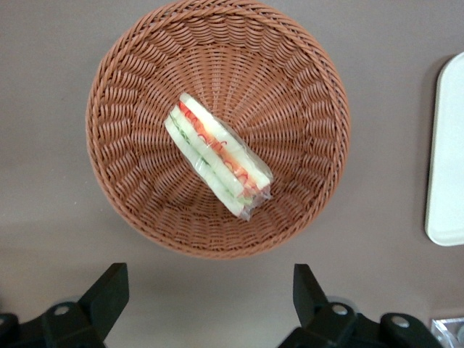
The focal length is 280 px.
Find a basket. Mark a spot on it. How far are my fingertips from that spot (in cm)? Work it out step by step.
Where the fingertips would meet: at (213, 267), depth ≈ 16.3 cm
Basket: at (245, 59), depth ≈ 32.5 cm
Ahead = object depth - fingertip depth = 32.5 - 16.3 = 16.2 cm
Right of the fingertips ≈ 2.5 cm
Down from the fingertips ≈ -18.9 cm
Straight-line distance = sqrt(ahead^2 + right^2 + down^2) = sqrt(16.2^2 + 2.5^2 + (-18.9)^2) = 25.0 cm
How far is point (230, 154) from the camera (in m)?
0.27
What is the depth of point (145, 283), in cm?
43.1
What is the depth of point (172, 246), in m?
0.35
